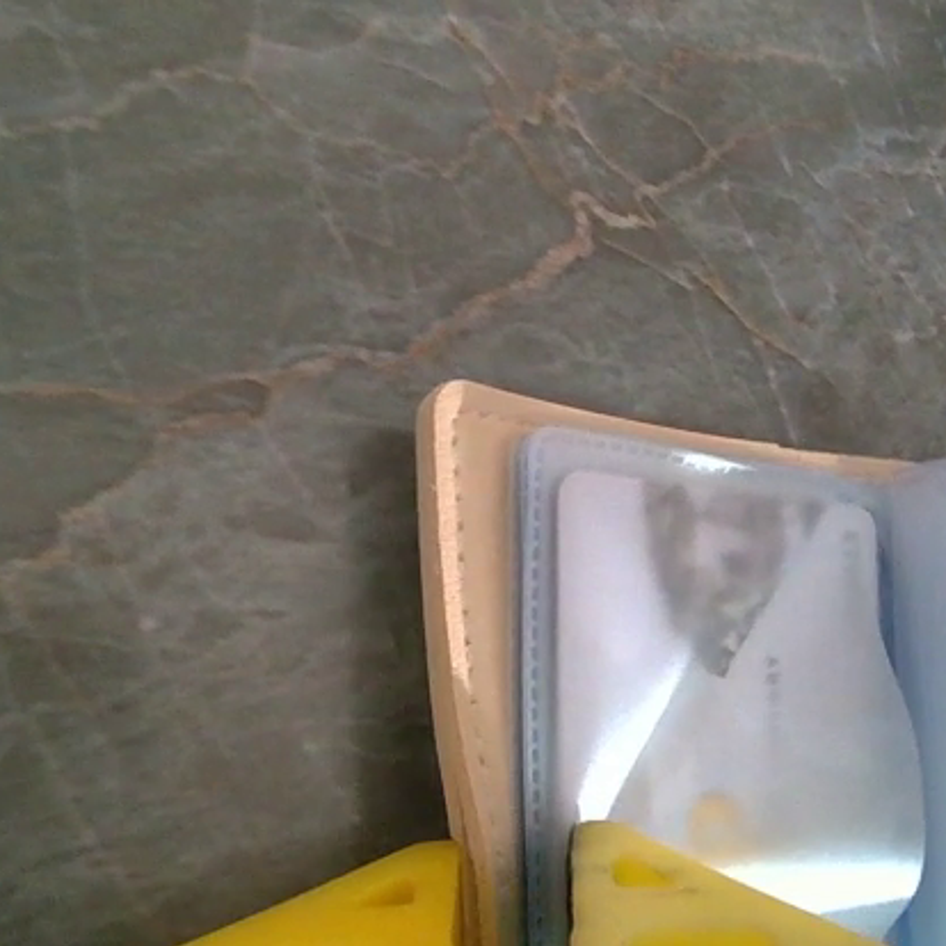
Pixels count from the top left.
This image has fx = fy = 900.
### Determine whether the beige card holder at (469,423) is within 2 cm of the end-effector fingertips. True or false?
False.

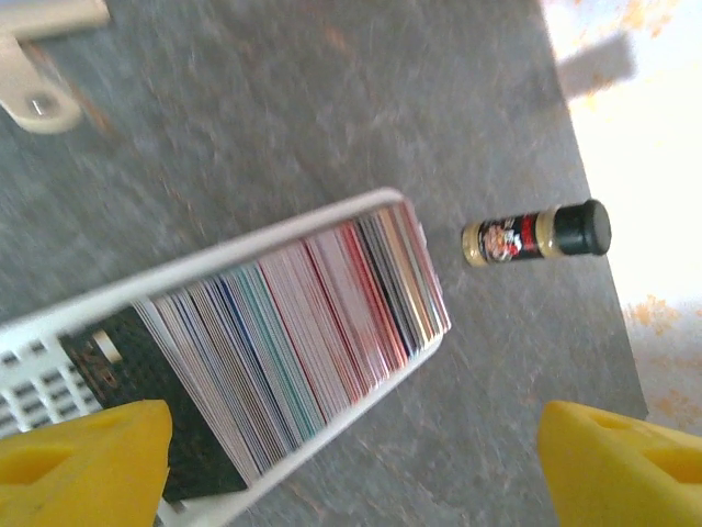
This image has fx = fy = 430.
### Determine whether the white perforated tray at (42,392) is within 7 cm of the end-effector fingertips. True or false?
False.

